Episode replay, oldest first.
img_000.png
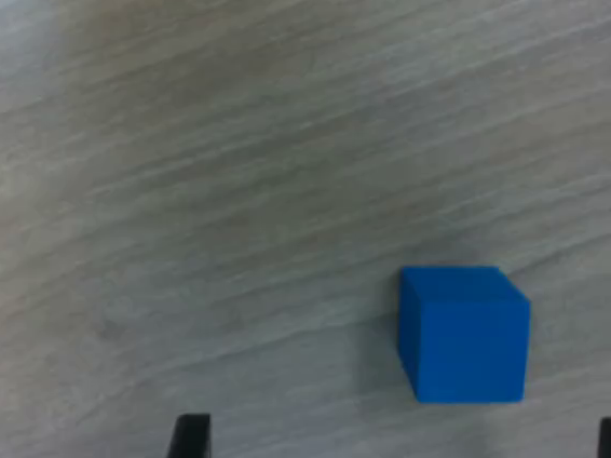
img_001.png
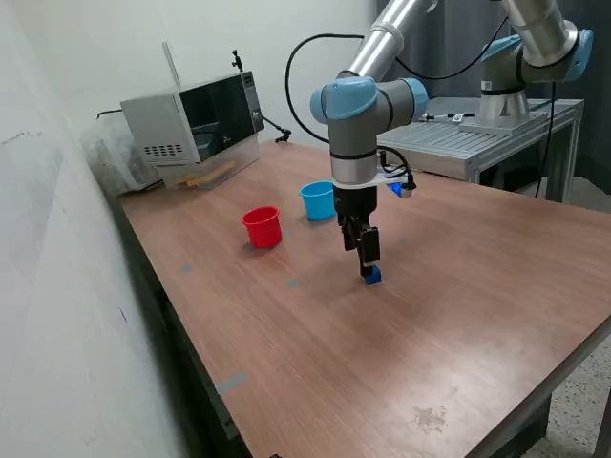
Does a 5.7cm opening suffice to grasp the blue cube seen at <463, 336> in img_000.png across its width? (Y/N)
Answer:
Y
